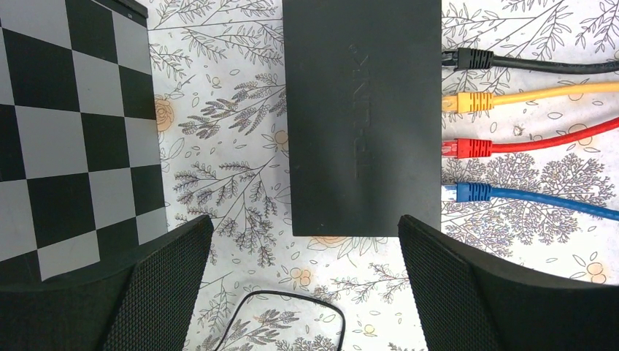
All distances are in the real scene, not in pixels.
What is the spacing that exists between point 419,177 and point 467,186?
0.034m

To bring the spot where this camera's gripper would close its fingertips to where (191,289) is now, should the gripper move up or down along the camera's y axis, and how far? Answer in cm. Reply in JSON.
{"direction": "down", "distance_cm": 2.4}

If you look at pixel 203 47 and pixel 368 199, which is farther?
pixel 203 47

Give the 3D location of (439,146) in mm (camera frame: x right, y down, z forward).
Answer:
(81, -20, 199)

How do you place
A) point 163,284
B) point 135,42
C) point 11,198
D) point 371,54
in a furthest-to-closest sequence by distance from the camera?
point 135,42
point 371,54
point 11,198
point 163,284

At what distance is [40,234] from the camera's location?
0.158 metres

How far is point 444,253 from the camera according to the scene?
99mm

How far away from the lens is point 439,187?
7.93 inches

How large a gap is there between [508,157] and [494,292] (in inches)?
6.92

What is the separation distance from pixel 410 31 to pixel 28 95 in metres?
0.212

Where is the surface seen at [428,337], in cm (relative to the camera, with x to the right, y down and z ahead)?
(4.3, 5.8, 11.3)

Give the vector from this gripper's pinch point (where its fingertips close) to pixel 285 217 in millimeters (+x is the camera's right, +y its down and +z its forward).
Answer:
(-18, 11, 97)

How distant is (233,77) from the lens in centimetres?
24.0

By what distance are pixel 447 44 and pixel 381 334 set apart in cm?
22.0

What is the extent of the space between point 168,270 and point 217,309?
0.185 meters

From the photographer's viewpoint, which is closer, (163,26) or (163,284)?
(163,284)

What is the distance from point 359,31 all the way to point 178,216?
0.650ft

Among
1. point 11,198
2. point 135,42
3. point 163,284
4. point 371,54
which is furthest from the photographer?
point 135,42

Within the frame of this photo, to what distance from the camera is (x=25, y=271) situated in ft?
0.496

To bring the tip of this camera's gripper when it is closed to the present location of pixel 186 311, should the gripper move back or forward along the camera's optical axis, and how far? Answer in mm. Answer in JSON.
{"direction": "back", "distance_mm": 32}

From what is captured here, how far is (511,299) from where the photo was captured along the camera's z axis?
2.64 inches

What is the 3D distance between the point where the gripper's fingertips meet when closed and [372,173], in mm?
74

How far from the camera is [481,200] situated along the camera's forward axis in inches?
8.12

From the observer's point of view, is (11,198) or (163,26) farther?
(163,26)

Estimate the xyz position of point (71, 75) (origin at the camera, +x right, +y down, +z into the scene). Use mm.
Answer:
(-138, -59, 179)

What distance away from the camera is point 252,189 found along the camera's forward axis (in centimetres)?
24.8

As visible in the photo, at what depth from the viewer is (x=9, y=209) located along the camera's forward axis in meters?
0.145
